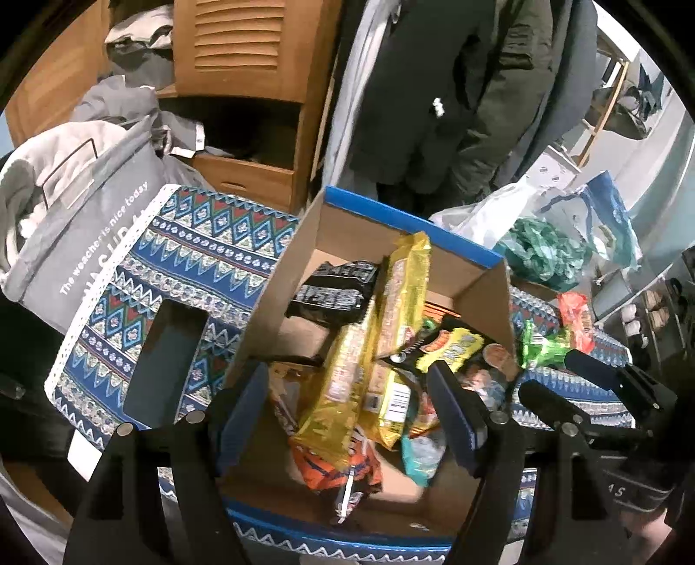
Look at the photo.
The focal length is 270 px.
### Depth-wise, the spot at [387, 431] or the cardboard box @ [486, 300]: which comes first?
the spot at [387, 431]

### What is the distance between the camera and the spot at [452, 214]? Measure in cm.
about 50.5 cm

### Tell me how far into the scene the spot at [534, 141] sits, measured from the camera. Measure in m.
about 0.367 m

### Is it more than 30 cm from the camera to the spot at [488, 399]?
no

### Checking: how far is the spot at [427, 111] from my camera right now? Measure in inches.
about 15.7 in

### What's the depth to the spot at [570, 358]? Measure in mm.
about 155 mm

